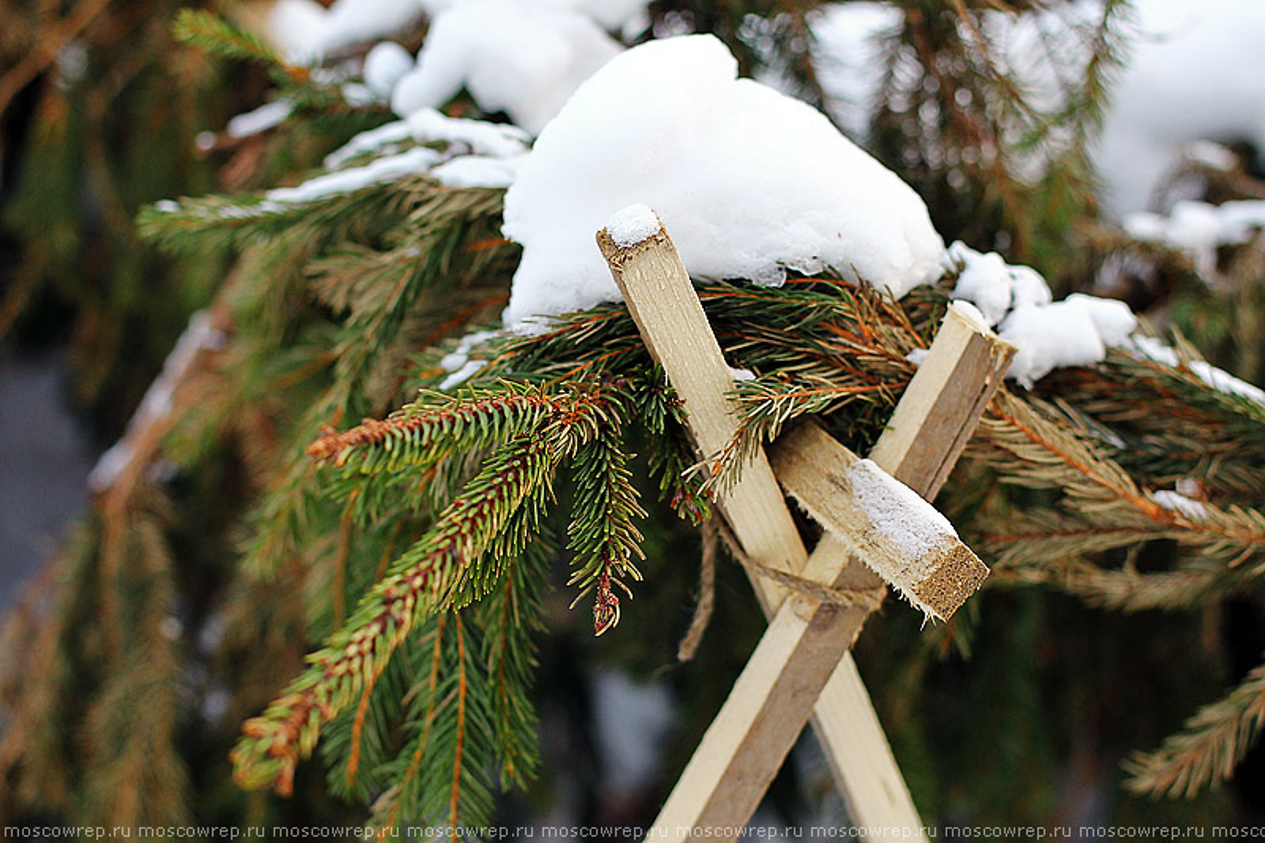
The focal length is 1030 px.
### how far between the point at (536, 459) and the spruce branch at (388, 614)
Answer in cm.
7.5

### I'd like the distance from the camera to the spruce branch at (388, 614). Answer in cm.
32.1

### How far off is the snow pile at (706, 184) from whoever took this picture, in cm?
43.8

